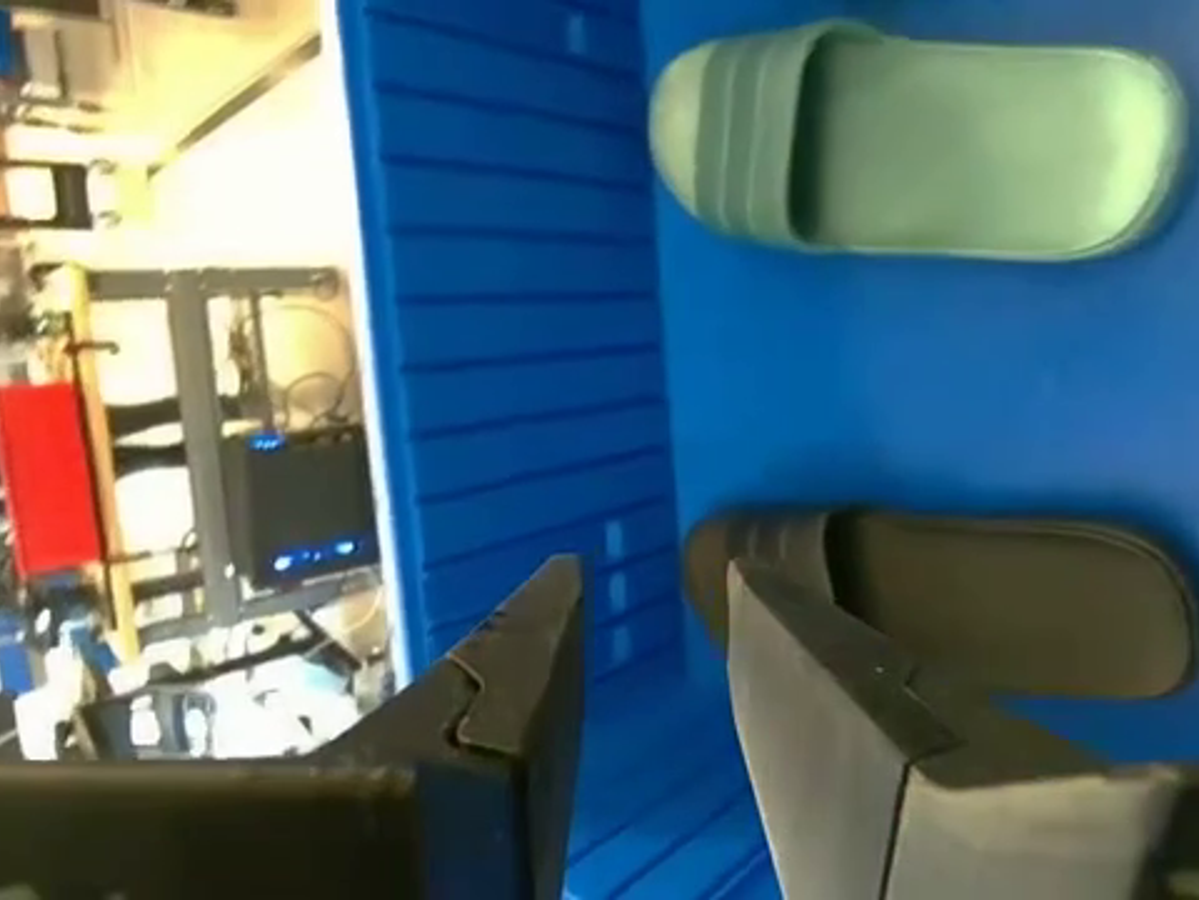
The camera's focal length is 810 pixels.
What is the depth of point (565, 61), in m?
0.441
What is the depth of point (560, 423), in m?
0.449
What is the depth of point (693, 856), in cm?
37.1
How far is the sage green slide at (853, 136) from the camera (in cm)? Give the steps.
Actual span ≈ 25.4 cm
Edges: (650, 128), (1181, 151)
Span in the image = √((1181 - 650)² + (151 - 128)²) = 531 px
Distance = focal length · actual span / span in the image = 810 · 25.4 / 531 = 38.7 cm
